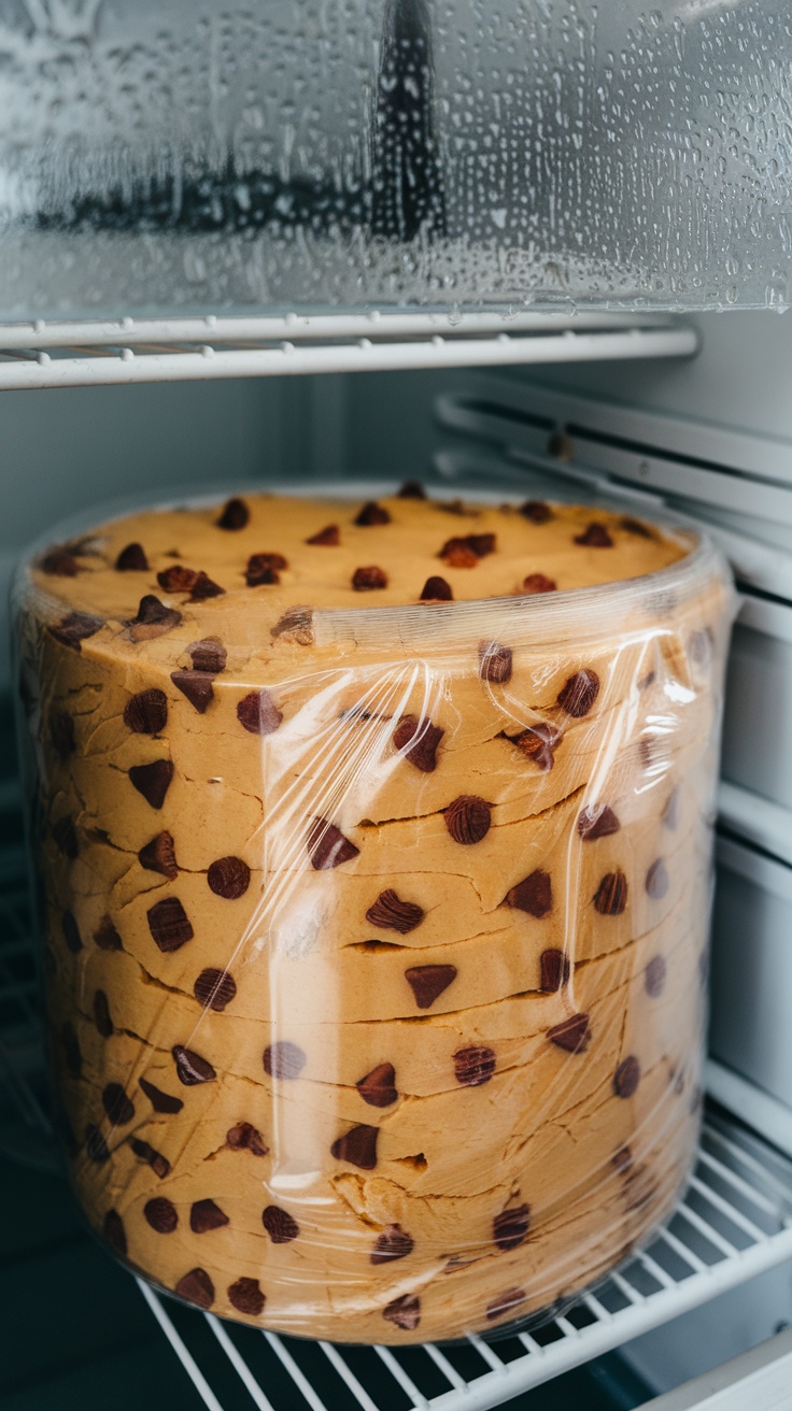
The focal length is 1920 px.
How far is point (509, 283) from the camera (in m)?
0.517
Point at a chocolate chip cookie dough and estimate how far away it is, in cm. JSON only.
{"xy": [371, 895], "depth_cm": 50.6}
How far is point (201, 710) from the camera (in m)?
0.503
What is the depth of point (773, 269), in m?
0.547
